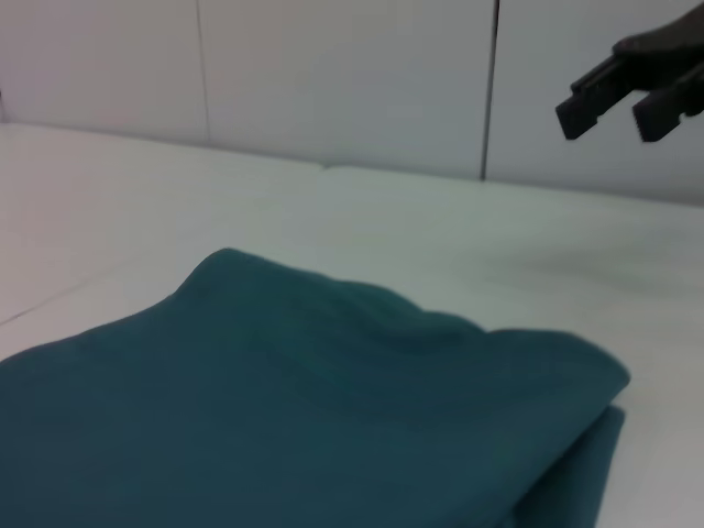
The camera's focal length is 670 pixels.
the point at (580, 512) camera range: 10.5 inches.
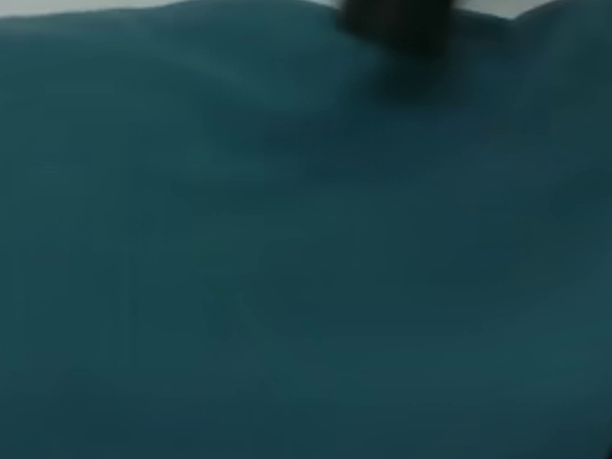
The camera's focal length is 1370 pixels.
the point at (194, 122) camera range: 12.9 inches.
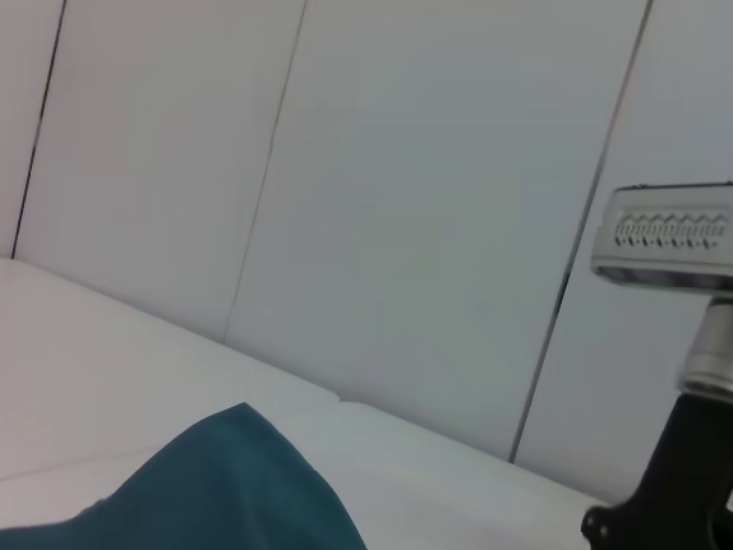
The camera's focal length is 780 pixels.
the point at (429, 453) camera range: 29.4 inches.
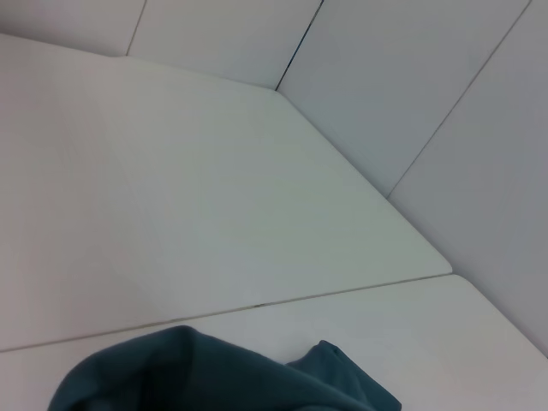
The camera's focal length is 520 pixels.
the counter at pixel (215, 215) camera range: 27.0 inches.
